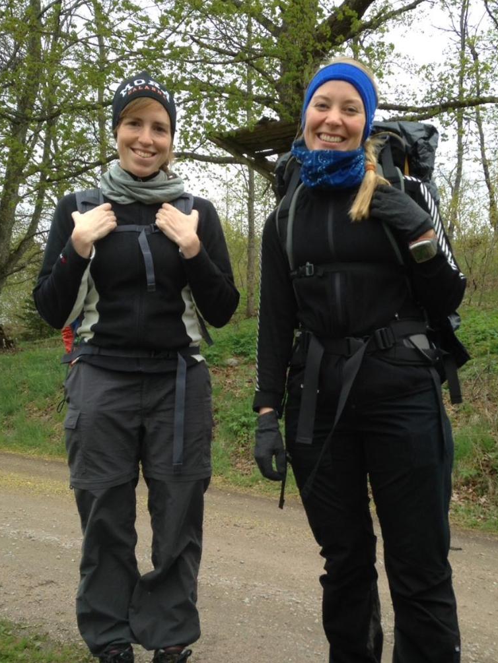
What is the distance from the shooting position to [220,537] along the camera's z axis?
4.98 metres

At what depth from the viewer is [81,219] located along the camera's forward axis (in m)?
2.52

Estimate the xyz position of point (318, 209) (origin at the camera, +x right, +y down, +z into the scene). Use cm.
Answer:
(24, -43, 236)

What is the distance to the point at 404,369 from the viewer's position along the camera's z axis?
7.26 feet

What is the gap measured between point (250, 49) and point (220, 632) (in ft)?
27.3

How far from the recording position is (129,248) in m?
2.58

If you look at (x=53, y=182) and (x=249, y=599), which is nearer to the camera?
(x=249, y=599)

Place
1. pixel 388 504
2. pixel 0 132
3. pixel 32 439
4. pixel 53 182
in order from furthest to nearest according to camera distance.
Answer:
pixel 0 132 → pixel 53 182 → pixel 32 439 → pixel 388 504

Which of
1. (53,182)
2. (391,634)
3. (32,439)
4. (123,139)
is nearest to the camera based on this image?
(123,139)

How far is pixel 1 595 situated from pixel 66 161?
31.0ft

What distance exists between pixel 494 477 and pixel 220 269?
14.4 feet

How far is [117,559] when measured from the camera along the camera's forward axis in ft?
8.42

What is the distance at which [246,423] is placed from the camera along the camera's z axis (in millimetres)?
8067

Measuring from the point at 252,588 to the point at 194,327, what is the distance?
6.61ft

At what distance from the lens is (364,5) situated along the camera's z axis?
10.1 m

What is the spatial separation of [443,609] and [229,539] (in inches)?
115

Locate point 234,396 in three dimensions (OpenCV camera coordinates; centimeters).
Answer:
(-19, 89, 906)

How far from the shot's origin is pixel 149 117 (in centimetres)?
263

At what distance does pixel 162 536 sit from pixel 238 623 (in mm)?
1195

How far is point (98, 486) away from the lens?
2.53 meters

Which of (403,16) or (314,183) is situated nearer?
(314,183)

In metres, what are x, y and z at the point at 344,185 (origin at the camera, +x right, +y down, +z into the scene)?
(0.33, -0.50, 2.29)
